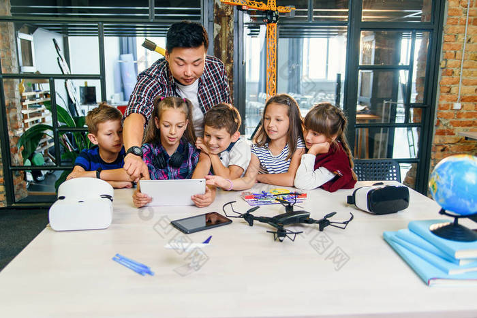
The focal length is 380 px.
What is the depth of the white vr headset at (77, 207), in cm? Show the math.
Edges: (49, 209), (112, 209)
Actual size across the line of sight ≈ 21.5 cm
Apparent size = 112 − 49 = 63 px
Depth = focal length × actual size ÷ apparent size = 380 × 21.5 ÷ 63 = 129.7 cm
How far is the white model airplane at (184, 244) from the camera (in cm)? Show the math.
Edges: (164, 247), (212, 238)
Actual size across the line of sight ≈ 13.4 cm
Apparent size = √((212 − 164)² + (247 − 238)²) = 49 px
Depth = focal length × actual size ÷ apparent size = 380 × 13.4 ÷ 49 = 103.9 cm
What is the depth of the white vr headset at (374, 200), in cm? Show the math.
Edges: (347, 198), (409, 198)
Actual size across the line of sight ≈ 23.7 cm
Apparent size = 409 − 347 = 62 px
Depth = focal length × actual size ÷ apparent size = 380 × 23.7 ÷ 62 = 145.3 cm
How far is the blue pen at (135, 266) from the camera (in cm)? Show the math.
Edges: (112, 257), (153, 274)
Actual size across the line of sight ≈ 12.1 cm
Apparent size = √((153 − 112)² + (274 − 257)²) = 44 px
Depth = focal length × actual size ÷ apparent size = 380 × 12.1 ÷ 44 = 104.5 cm
